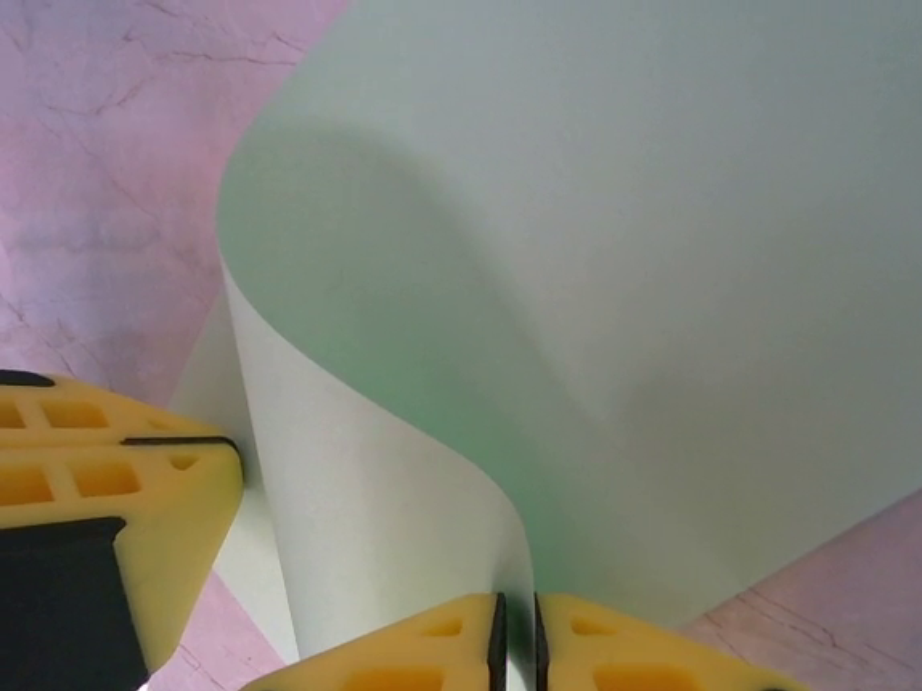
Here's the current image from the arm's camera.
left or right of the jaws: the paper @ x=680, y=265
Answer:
right
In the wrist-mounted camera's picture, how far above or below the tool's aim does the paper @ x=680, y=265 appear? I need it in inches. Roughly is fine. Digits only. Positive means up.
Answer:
2
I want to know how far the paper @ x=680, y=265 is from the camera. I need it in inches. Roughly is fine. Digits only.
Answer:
3
